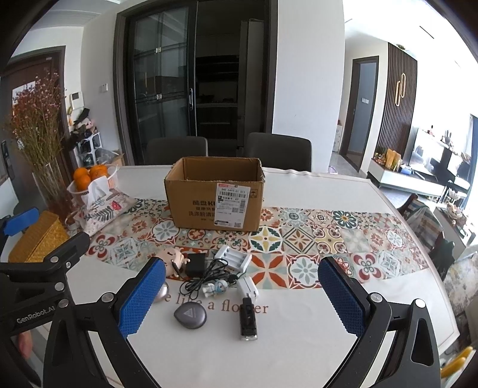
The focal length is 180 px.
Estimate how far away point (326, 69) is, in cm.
112.2
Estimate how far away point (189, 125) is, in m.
1.599
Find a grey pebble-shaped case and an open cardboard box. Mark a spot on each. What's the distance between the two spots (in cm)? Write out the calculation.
Grey pebble-shaped case: at (190, 315), depth: about 27.5 cm
Open cardboard box: at (214, 198), depth: about 43.4 cm
Gap across the image: about 21.1 cm
Depth gap = 43.4 - 27.5 = 15.9 cm
Straight-line distance = sqrt(gap across the image^2 + depth gap^2) = sqrt(21.1^2 + 15.9^2) = 26.4 cm
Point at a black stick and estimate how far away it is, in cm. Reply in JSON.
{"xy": [249, 318], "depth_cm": 27.1}
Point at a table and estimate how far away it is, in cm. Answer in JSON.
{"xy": [299, 352], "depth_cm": 23.9}
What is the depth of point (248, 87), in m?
1.480
